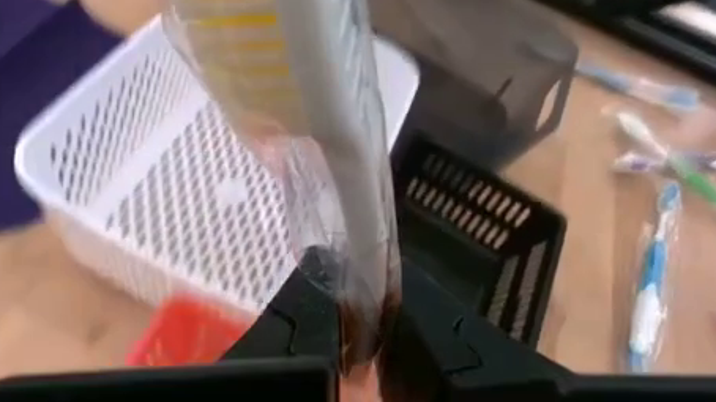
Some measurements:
The surface at [645, 126] and the surface at [417, 382] sit about 488 mm from each other.
The surface at [85, 260] lies at a distance from the surface at [653, 177] of about 456 mm.
The distance of the surface at [179, 221] from the surface at [319, 322] is about 248 mm.
